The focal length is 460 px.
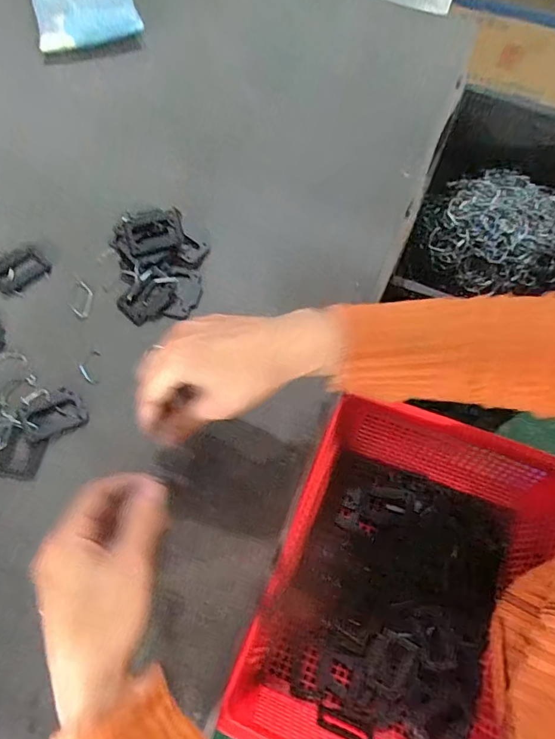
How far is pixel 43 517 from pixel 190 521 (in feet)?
0.38

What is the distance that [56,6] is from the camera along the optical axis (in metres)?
0.58

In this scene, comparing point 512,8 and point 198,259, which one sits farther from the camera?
point 512,8

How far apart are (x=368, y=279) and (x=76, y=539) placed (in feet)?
1.29

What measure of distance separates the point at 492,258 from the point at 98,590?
1.857 ft

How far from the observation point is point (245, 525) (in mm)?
345

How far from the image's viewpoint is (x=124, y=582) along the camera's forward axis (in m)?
0.23

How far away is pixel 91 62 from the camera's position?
0.58 meters

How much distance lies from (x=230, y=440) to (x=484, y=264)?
405 millimetres

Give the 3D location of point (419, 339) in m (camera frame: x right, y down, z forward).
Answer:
(0.089, -0.015, 0.297)

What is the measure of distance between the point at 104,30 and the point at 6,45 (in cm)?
11.7

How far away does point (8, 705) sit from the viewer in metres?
0.28

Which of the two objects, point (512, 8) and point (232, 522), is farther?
point (512, 8)

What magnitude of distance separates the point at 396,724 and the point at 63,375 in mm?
430

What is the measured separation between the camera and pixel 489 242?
0.59 metres

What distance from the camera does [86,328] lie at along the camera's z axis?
42.1 centimetres

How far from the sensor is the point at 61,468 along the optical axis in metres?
0.36

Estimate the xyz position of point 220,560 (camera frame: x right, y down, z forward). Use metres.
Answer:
(-0.044, 0.150, 0.333)

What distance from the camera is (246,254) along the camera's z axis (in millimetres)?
513

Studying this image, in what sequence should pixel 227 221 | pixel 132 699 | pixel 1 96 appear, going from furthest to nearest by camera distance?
pixel 1 96, pixel 227 221, pixel 132 699

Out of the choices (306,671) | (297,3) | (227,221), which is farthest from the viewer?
(297,3)

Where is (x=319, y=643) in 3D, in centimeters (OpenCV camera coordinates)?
(4.0, 26.7, 40.8)

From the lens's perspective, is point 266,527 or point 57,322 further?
point 57,322
